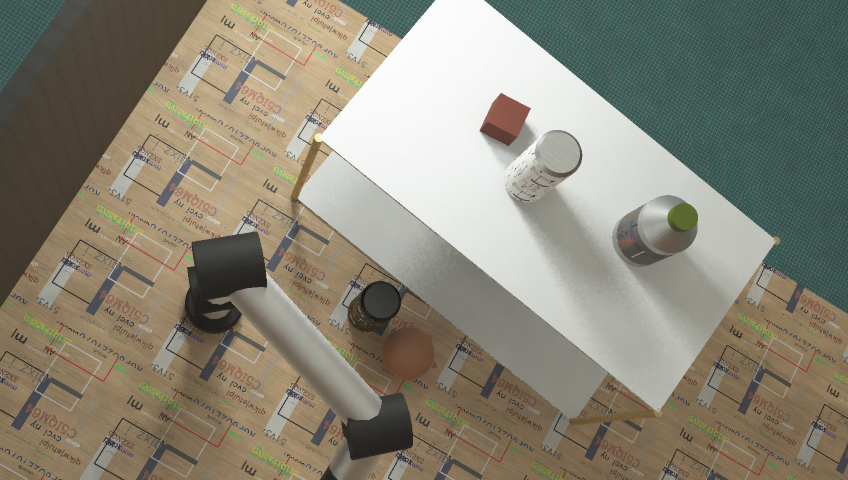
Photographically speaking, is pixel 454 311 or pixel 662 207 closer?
pixel 662 207

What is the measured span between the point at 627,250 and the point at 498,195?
0.163 meters

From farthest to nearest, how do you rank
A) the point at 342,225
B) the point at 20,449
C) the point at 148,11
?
the point at 342,225, the point at 20,449, the point at 148,11

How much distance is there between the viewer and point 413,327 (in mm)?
1611

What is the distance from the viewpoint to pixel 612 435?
1.682 meters

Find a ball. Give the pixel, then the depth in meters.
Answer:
(408, 353), 1.573 meters

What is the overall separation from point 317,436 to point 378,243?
0.281m

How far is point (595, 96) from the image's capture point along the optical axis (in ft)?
4.691

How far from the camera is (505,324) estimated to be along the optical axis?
5.497 feet

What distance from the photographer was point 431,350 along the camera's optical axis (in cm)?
159.3

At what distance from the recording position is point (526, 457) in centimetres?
165.2

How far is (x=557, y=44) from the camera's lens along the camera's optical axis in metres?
2.536

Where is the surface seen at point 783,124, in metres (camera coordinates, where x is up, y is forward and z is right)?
(0.256, 2.609, 0.796)

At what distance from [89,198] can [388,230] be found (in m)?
0.412

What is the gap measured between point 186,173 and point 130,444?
1.229ft

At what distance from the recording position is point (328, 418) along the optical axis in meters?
1.607

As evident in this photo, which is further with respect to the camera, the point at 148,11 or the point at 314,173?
the point at 314,173

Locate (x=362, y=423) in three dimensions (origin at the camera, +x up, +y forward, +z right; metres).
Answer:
(-0.189, 1.214, -0.063)
